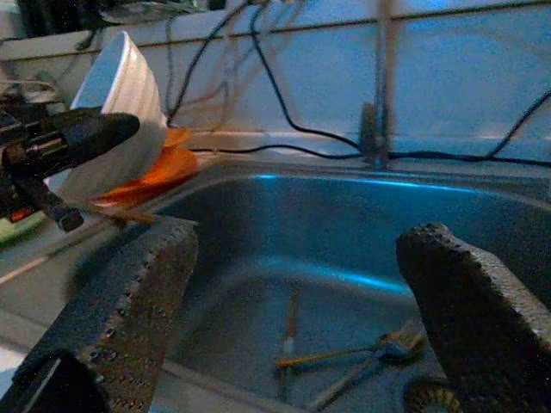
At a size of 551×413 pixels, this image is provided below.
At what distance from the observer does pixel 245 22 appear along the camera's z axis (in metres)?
0.525

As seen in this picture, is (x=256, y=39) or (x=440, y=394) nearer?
(x=440, y=394)

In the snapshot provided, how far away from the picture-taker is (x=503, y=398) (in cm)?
6.3

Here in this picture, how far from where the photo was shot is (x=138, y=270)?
0.068 meters

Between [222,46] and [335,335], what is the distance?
465 millimetres

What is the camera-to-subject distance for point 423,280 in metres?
0.090

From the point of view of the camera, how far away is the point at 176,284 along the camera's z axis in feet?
0.281

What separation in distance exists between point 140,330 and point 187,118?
2.075 feet

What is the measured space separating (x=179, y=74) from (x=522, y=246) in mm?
574

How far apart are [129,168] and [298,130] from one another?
333 millimetres

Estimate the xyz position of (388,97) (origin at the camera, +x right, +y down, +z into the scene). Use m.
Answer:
(0.155, -0.141, 0.470)

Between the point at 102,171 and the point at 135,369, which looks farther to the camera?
the point at 102,171

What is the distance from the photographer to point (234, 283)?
1.752 feet

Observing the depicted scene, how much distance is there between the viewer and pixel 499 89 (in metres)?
0.448

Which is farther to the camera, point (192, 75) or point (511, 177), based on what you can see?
point (192, 75)

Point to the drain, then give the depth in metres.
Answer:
(430, 397), 0.371 metres

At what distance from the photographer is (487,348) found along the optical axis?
67mm

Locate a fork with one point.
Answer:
(379, 348)

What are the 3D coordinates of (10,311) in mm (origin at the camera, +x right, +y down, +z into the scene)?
(-196, 82, 256)
